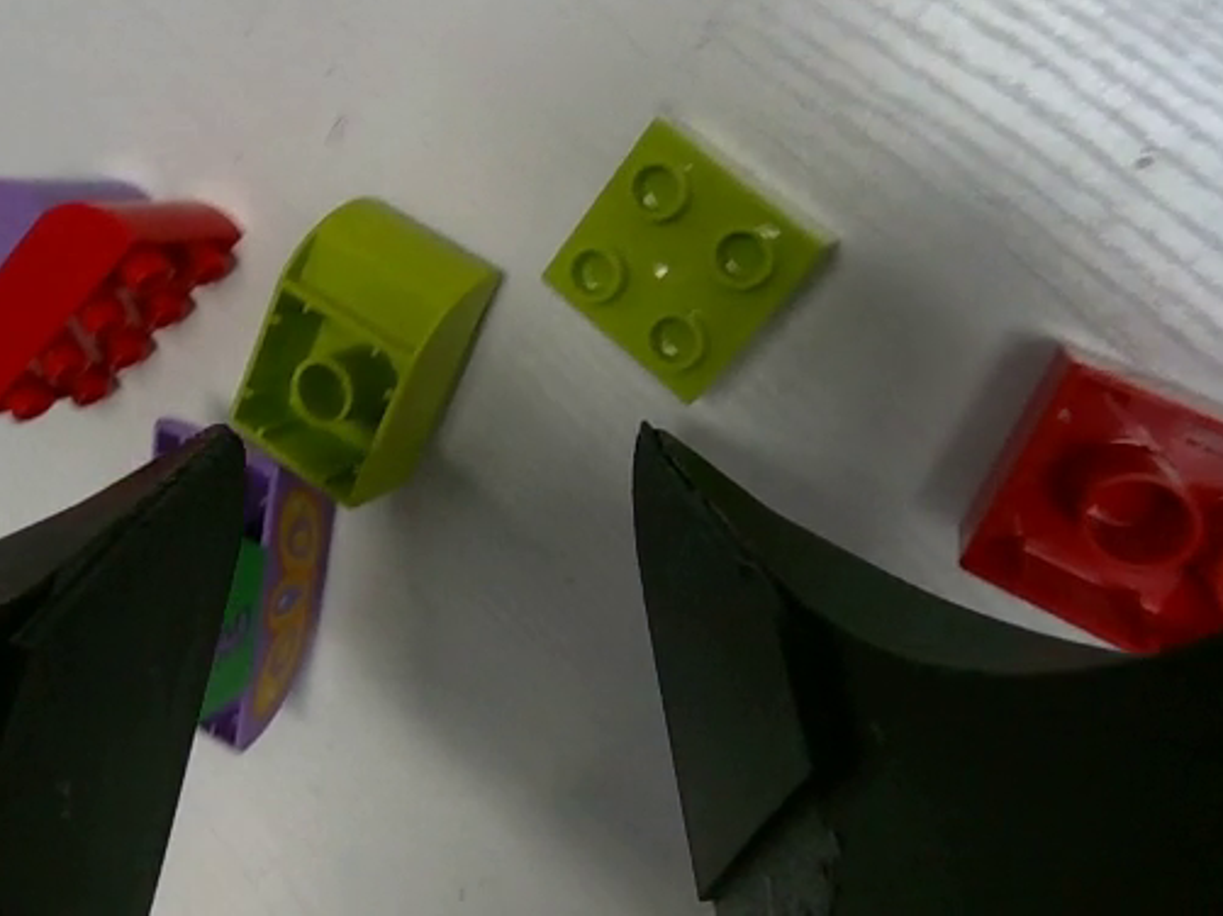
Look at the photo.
Is it wrong to say the yellow-green lego at (685, 259) isn't to the left of the red lego at (1114, 520)? Answer: yes
Which way would a fan aimed from the red lego at (1114, 520) at the yellow-green lego at (685, 259) push the air, right or left as seen by the camera? Answer: left
